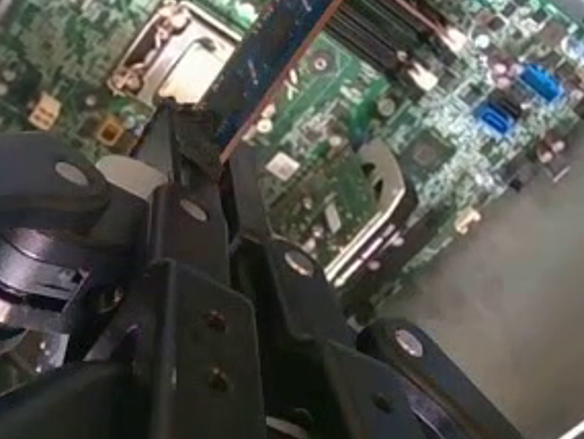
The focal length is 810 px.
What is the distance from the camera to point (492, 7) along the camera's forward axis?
0.368 metres

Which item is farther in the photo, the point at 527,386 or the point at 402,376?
the point at 527,386

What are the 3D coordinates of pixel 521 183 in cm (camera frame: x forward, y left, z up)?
(41.2, -11.0, 1.8)

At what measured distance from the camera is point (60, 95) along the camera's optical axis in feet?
1.187

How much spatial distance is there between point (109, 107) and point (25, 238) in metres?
0.280

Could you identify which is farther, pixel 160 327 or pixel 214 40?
pixel 214 40

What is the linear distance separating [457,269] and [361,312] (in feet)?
0.189

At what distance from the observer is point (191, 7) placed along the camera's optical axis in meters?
0.344

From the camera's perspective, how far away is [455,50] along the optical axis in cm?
35.1

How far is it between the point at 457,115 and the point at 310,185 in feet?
0.252

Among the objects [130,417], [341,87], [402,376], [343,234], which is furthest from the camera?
[341,87]

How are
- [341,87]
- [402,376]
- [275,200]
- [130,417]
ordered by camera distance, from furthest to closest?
[275,200] → [341,87] → [402,376] → [130,417]

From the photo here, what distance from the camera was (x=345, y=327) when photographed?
0.117 metres

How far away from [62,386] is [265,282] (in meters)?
0.046

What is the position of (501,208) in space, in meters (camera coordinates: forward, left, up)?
(0.421, -0.102, 0.006)

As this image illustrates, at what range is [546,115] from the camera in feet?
1.317

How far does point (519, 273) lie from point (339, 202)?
94 millimetres

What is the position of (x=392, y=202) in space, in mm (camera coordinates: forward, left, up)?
(336, -39, 7)

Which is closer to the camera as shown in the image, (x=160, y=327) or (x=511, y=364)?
(x=160, y=327)

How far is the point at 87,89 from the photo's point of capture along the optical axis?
1.189 ft

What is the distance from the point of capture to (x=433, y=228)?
0.427m

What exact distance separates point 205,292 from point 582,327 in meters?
0.282

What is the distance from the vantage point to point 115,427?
0.079 metres
